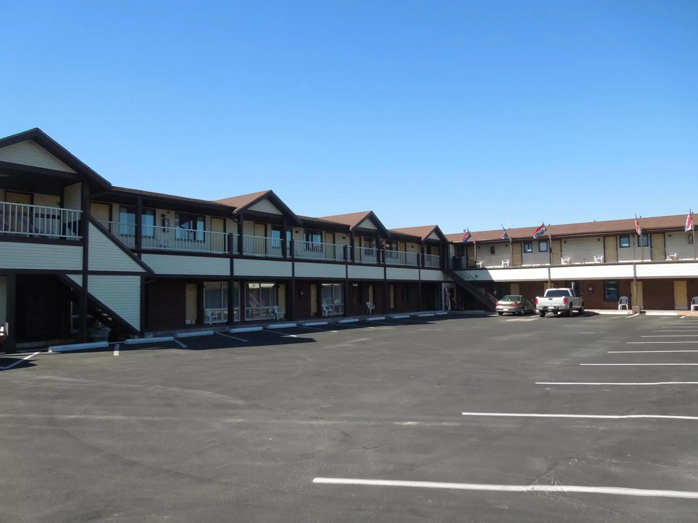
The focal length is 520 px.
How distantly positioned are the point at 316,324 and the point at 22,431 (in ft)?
67.0

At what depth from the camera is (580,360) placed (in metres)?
14.1

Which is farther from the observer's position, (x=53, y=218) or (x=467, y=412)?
(x=53, y=218)

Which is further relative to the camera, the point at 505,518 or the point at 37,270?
the point at 37,270

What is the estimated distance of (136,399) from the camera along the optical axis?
366 inches

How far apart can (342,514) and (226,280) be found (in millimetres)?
21844

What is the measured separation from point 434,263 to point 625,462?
125ft

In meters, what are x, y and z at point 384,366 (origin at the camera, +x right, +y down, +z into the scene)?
(0.91, 2.72, 13.37)

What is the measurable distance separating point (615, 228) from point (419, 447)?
38.0 metres

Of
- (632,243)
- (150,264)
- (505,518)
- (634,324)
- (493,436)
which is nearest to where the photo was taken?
(505,518)

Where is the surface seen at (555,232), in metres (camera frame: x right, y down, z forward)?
(16.75, -2.35, 41.75)

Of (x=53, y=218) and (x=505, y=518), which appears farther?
(x=53, y=218)

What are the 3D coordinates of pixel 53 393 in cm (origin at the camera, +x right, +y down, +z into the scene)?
(-560, 251, 977)

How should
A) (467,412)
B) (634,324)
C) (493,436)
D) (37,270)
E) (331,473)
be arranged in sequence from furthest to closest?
(634,324) > (37,270) > (467,412) > (493,436) > (331,473)

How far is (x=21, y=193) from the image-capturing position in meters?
19.1

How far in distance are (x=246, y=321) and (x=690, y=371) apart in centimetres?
1971

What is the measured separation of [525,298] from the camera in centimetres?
3878

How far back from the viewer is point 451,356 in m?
15.1

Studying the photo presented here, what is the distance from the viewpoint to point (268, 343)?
19.0 metres

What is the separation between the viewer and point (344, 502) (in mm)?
4797

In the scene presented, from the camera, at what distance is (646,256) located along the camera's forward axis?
38219mm

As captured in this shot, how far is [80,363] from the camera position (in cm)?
1370

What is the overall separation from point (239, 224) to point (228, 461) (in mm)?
20338
